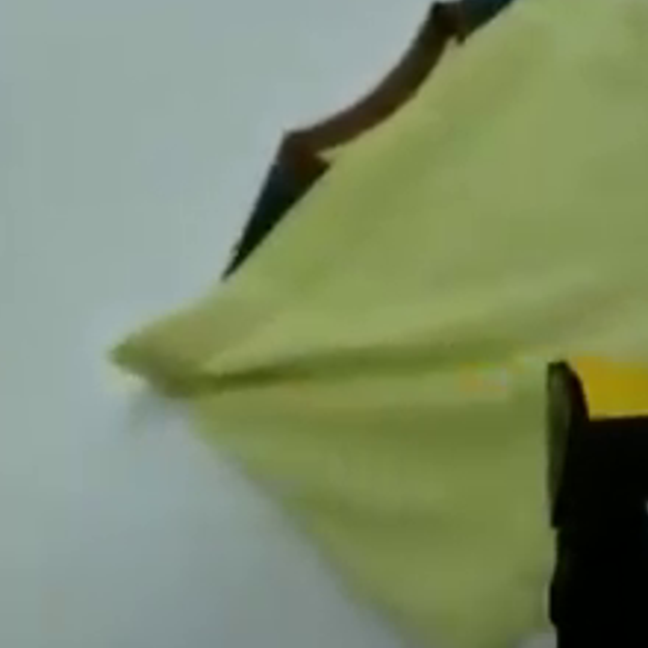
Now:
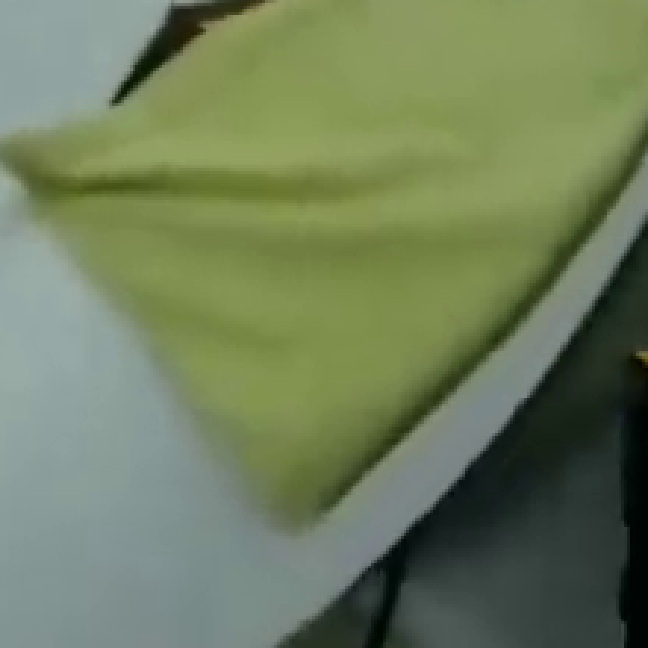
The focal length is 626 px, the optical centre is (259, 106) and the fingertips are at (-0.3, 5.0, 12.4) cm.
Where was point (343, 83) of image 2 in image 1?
[489, 217]
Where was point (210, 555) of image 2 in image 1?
out of view
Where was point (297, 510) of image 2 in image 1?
out of view
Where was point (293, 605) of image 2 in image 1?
out of view
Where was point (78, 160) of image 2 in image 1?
[215, 352]
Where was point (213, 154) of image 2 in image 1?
[365, 327]
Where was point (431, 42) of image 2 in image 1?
[571, 152]
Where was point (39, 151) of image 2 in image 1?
[170, 347]
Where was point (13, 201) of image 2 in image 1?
[139, 395]
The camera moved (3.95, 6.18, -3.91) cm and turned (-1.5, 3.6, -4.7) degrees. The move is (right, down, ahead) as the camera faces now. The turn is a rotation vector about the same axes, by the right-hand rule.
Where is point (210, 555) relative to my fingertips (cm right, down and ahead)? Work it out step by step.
Same point in image 1: out of view, so can't triangulate
Depth by eye ≈ 18.1 cm
Right of the camera ≈ -1.8 cm
Down from the camera ≈ 16.0 cm
Offset = (right, down, depth) - fingertips = (-1.8, 16.0, 18.1) - (-0.3, 5.0, 12.4) = (-1.5, 11.0, 5.7) cm
Between the fingers? no
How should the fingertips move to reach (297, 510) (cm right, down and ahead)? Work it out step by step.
Same point in image 1: out of view, so can't triangulate
Depth by eye ≈ 19.2 cm
Right of the camera ≈ 1.4 cm
Down from the camera ≈ 14.6 cm
Offset = (right, down, depth) - fingertips = (1.4, 14.6, 19.2) - (-0.3, 5.0, 12.4) = (1.7, 9.6, 6.8) cm
Between the fingers? no
